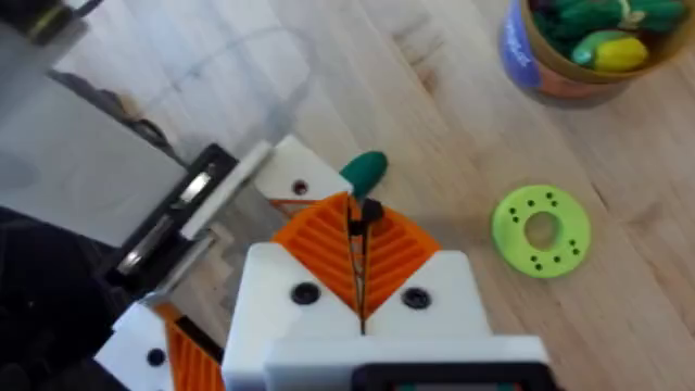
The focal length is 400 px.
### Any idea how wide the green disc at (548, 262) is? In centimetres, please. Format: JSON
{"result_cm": 9.1}

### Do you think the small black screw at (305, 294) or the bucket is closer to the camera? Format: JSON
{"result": "small black screw"}

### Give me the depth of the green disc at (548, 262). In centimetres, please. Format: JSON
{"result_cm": 37.6}

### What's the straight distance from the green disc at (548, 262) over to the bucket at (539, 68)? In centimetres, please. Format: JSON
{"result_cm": 17.8}

